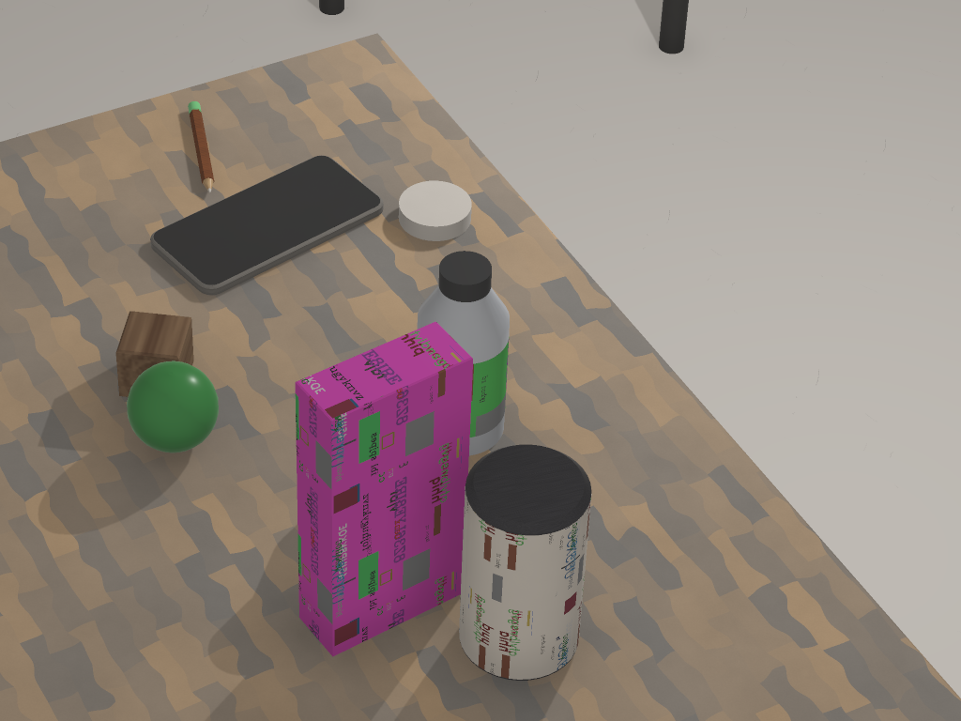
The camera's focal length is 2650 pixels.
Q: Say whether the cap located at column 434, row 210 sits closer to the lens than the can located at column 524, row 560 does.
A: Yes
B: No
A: B
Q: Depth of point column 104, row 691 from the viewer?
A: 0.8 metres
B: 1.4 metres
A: B
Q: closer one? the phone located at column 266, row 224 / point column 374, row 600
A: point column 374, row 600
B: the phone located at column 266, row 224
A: A
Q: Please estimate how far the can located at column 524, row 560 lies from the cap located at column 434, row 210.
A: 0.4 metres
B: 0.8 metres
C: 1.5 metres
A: A
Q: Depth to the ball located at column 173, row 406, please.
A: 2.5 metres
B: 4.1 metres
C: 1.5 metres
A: C
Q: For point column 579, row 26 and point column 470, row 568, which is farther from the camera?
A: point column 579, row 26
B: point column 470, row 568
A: A
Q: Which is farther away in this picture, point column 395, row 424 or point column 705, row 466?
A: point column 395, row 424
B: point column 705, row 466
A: B
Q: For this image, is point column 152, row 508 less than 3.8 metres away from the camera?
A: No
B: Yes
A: B
